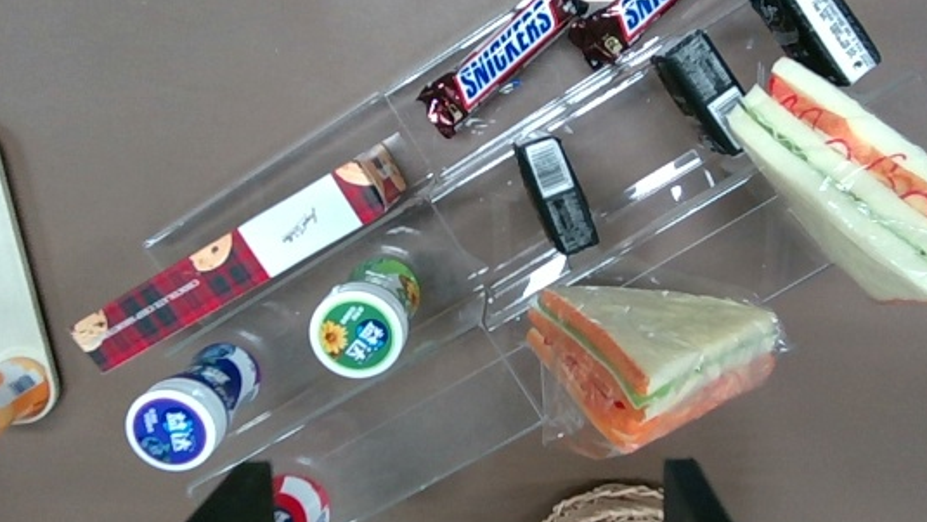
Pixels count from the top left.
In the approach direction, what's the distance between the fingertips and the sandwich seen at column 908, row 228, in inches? ~6.1 in
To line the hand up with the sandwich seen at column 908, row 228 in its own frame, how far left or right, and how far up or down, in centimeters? 18.8 cm right, 3.8 cm up
